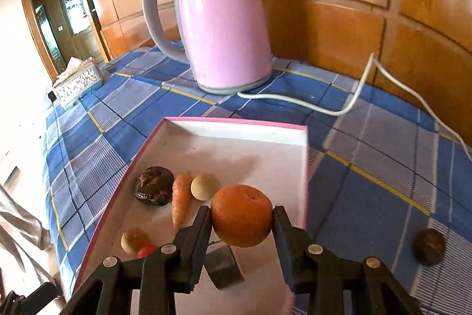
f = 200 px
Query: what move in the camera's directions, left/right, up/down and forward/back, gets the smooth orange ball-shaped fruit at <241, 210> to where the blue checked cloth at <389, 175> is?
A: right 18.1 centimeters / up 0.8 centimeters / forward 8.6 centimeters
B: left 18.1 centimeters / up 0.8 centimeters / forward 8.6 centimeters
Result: A
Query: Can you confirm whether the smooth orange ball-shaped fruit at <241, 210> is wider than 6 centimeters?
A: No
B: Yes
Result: A
